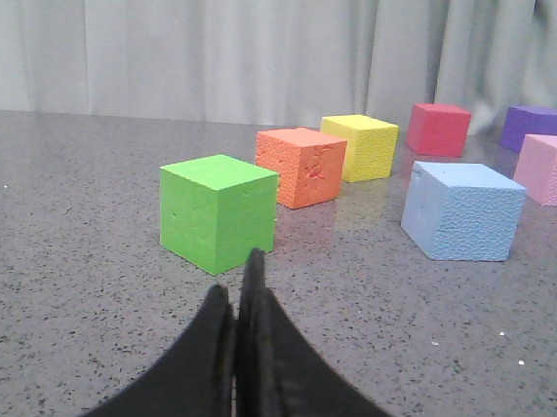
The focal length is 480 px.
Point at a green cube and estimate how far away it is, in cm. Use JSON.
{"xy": [218, 199], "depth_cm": 30.0}
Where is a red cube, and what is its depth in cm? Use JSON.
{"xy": [438, 126], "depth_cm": 63.9}
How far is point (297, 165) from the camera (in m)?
0.42
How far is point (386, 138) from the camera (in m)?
0.53
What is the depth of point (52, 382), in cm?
22.3
